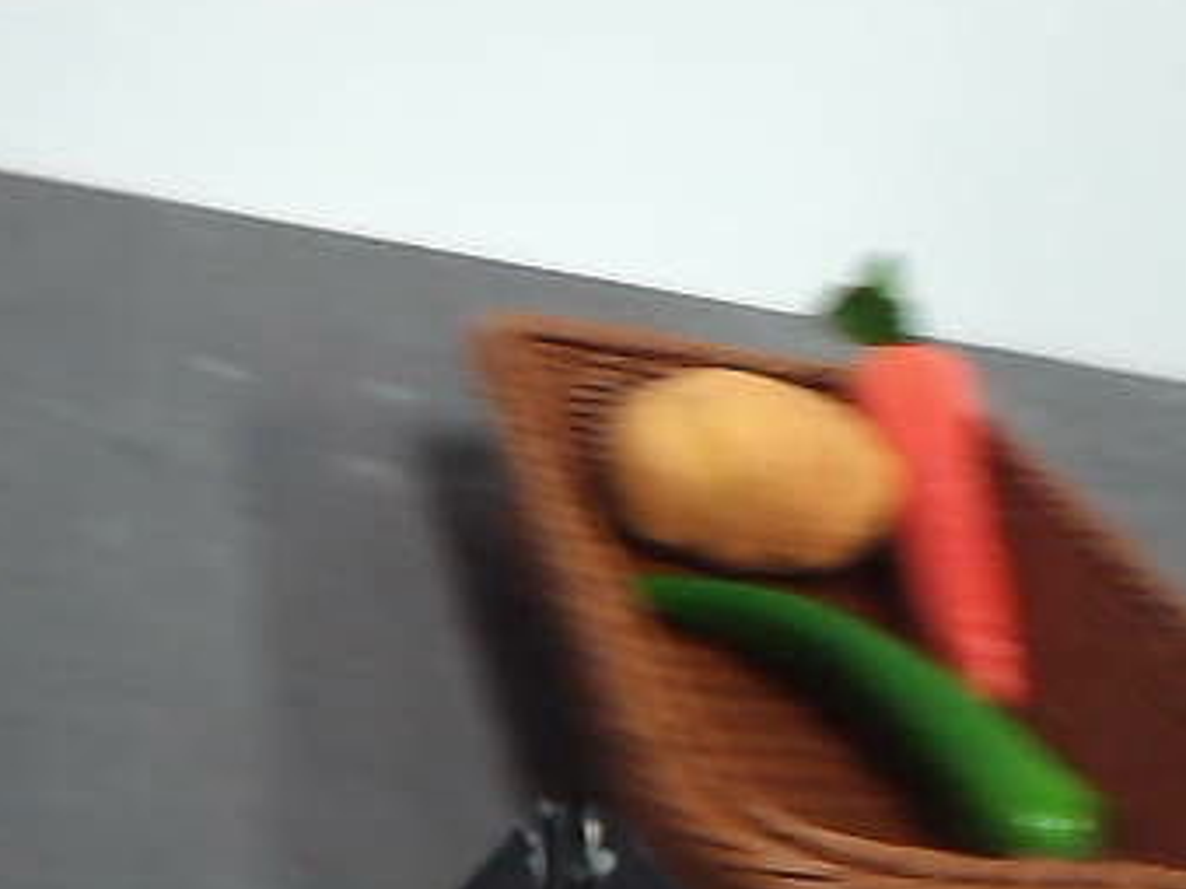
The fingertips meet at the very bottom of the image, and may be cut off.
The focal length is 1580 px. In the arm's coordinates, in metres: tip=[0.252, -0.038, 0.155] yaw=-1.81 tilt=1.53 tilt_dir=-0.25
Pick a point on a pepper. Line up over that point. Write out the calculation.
Pepper: at (883, 705)
Spot straight below the gripper: below the picture
Offset right in the picture ≈ 0.110 m
Offset up in the picture ≈ 0.252 m
Picture right, in the arm's axes = (cos(yaw), sin(yaw)) = (cos(-1.81), sin(-1.81)) = (-0.237, -0.972)
Picture up, in the arm's axes = (-sin(yaw), cos(yaw)) = (0.972, -0.237)
Move = offset right × picture right + offset up × picture up = 0.110 × (-0.237, -0.972) + 0.252 × (0.972, -0.237) = (0.219, -0.167) m
New position = tip + move = (0.252, -0.038) + (0.219, -0.167) = (0.471, -0.205) m
Distance to move = √(0.219² + (-0.167)²) = 0.275 m
Lined up already (within 0.02 m)? 0.275 ≥ 0.02, so no
